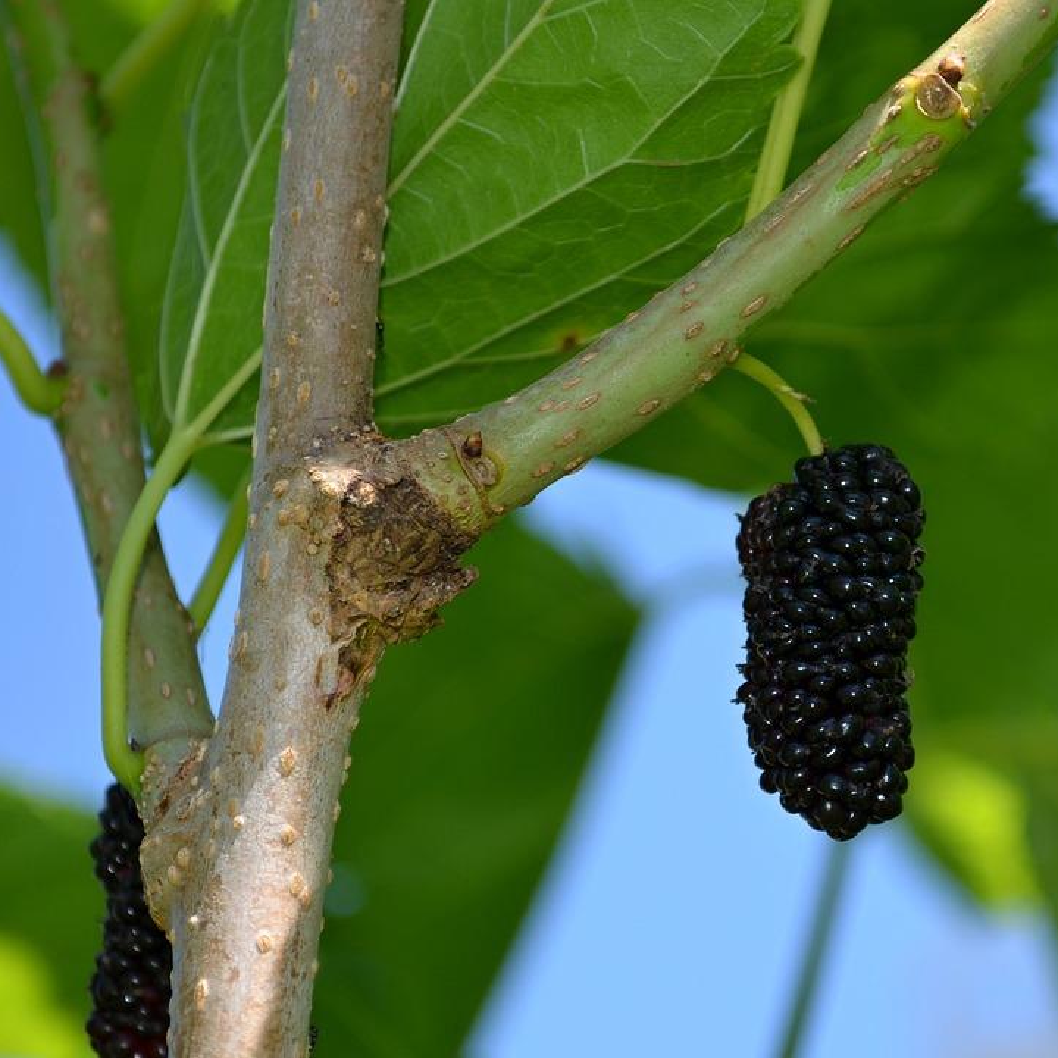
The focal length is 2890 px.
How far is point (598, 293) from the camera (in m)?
0.200
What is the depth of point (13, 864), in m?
0.313
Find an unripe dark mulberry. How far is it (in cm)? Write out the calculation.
Pixel: (833, 635)
Edges: (829, 835), (836, 450)
Size in the image = √((836 - 829)² + (835 - 450)²) = 385 px
Actual size ≈ 2.5 cm
Depth = focal length · actual size / size in the image = 2890 · 2.5 / 385 = 18.8 cm
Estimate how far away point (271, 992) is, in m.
0.170
